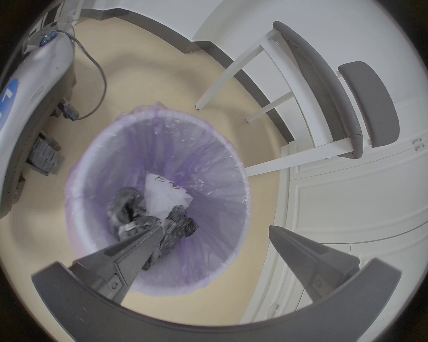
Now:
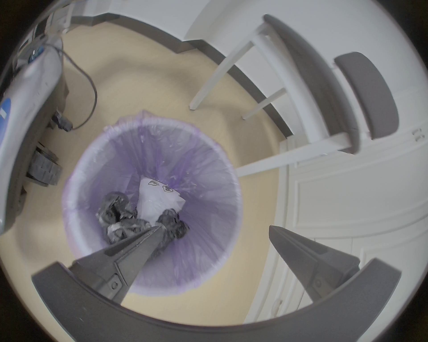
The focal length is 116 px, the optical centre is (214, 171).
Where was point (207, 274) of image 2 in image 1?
[216, 273]
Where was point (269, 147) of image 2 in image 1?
[271, 151]
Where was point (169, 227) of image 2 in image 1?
[179, 224]
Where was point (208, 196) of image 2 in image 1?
[216, 194]
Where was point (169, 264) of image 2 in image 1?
[175, 263]
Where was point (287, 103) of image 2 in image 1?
[290, 108]
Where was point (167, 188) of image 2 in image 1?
[174, 185]
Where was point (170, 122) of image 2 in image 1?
[185, 116]
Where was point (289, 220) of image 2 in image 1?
[289, 224]
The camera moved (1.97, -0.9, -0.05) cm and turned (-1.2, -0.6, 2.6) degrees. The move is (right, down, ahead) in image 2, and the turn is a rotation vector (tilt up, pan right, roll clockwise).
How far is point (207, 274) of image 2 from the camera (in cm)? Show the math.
In image 1: (216, 273)
Lens distortion: too large to triangulate
Depth ≈ 12.9 cm
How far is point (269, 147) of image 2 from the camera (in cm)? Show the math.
In image 1: (271, 151)
Lens distortion: too large to triangulate
Depth ≈ 85.7 cm
